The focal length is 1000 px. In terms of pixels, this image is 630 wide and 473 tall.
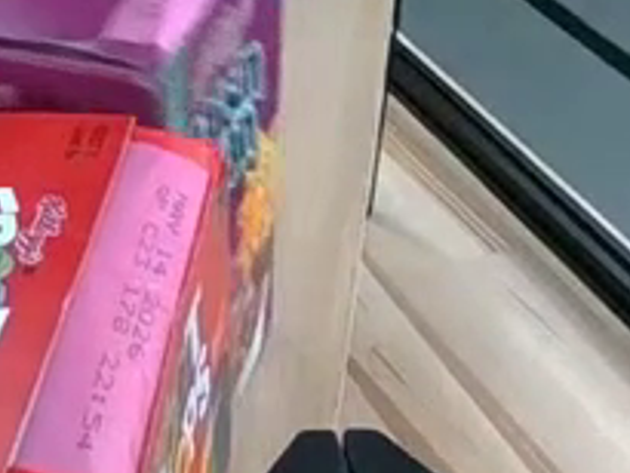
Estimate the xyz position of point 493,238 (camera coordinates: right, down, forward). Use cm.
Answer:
(9.6, 0.2, 54.8)

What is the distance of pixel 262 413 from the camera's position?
26.4 centimetres

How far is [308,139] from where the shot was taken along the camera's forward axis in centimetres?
35.6

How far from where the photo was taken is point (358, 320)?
493mm

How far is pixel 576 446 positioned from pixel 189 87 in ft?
1.102

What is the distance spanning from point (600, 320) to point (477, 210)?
98mm

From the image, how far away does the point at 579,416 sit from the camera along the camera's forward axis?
46.0 cm

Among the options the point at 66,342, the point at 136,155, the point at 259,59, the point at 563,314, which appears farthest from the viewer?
the point at 563,314

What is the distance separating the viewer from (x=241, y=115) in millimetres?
194

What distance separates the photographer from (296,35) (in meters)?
0.408

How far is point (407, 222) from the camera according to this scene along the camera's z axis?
0.552 m

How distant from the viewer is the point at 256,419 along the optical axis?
26.2 centimetres

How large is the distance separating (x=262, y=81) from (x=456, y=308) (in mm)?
317

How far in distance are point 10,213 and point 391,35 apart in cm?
31.3

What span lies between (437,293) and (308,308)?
0.748 ft

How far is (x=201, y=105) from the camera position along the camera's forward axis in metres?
0.170

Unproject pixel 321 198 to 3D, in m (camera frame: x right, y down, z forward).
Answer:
(0.002, -0.012, 0.333)

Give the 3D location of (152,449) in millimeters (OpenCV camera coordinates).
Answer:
(-17, 23, 105)

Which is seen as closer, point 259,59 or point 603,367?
point 259,59

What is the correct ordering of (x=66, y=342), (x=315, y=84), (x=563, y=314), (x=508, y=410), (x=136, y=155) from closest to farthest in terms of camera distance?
(x=66, y=342)
(x=136, y=155)
(x=315, y=84)
(x=508, y=410)
(x=563, y=314)

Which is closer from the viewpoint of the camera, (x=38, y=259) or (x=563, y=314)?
(x=38, y=259)

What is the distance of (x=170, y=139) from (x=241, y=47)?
0.057m

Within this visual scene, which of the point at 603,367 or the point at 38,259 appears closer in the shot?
the point at 38,259
